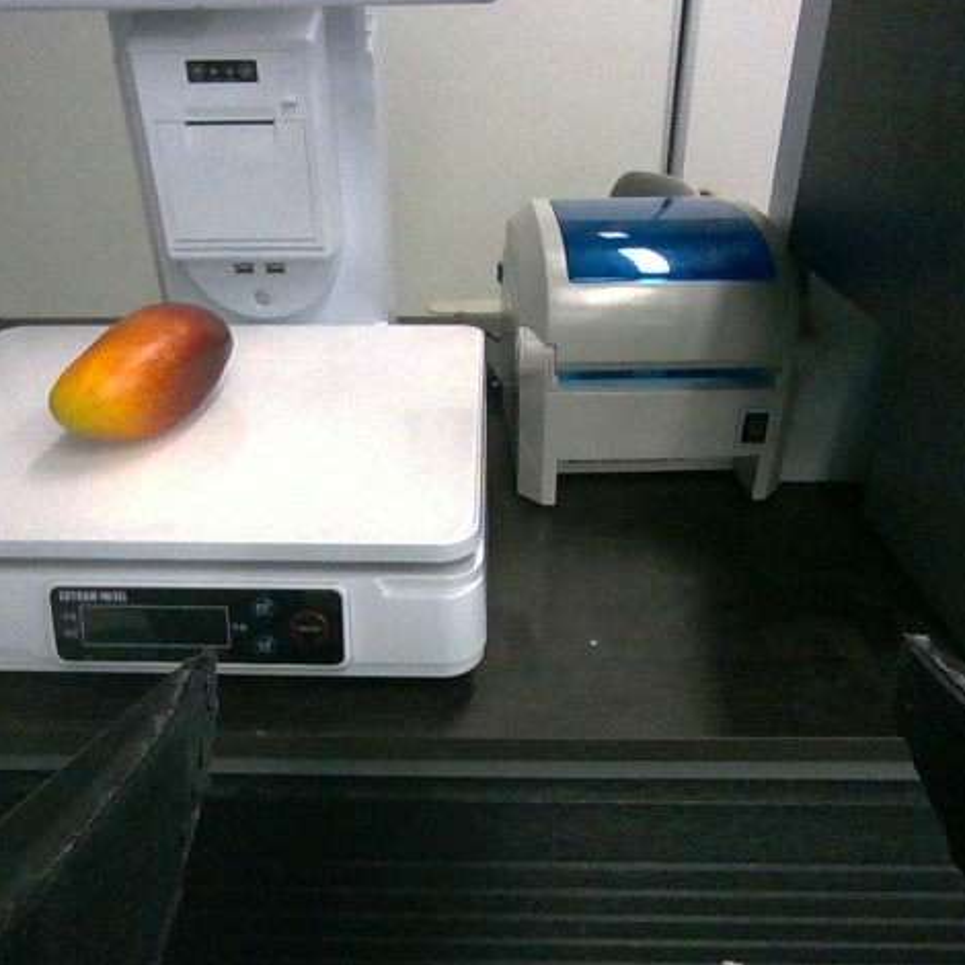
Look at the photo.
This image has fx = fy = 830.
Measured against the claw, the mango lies left.
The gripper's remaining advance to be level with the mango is 320 mm.
